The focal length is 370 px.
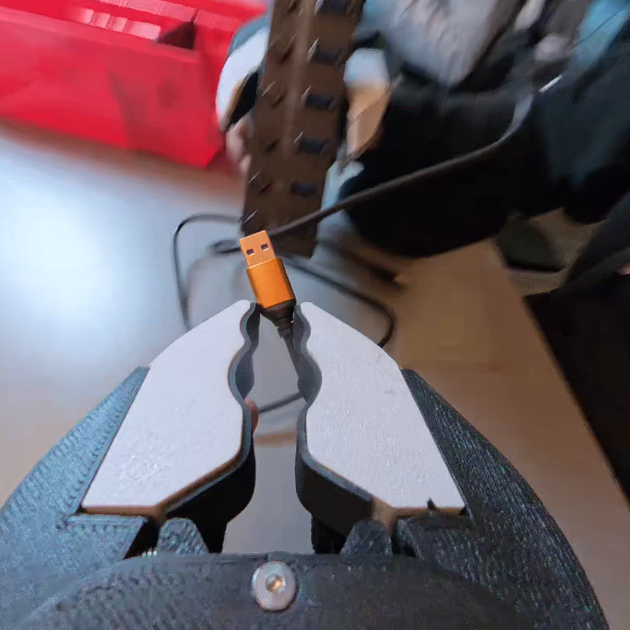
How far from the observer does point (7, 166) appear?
13.29 inches

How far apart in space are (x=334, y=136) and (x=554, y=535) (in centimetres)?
20.0

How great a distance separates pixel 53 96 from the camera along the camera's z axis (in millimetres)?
356

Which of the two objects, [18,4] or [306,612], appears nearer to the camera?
[306,612]

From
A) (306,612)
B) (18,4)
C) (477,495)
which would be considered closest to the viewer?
(306,612)

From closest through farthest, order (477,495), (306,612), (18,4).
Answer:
(306,612), (477,495), (18,4)

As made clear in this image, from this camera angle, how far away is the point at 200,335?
0.340 feet

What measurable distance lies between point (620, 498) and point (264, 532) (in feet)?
0.751

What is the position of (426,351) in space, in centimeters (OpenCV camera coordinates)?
(8.4, 3.0, 30.0)

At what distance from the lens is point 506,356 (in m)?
0.313

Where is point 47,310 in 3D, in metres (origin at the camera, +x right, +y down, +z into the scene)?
(-0.196, -0.003, 0.248)

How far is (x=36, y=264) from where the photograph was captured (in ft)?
0.892

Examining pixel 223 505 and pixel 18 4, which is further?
pixel 18 4

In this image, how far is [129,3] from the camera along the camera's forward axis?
45.9cm

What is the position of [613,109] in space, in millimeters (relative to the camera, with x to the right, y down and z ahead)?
(247, -172, 352)

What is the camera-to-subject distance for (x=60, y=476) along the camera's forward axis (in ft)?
0.202

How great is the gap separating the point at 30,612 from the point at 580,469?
0.309 metres

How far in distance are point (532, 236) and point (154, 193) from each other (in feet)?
1.571

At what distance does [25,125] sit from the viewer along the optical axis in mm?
388

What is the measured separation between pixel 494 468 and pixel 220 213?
0.337 m

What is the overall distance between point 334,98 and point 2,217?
0.296 m

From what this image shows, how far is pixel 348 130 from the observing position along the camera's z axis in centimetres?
20.8

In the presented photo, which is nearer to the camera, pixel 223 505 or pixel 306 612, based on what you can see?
pixel 306 612
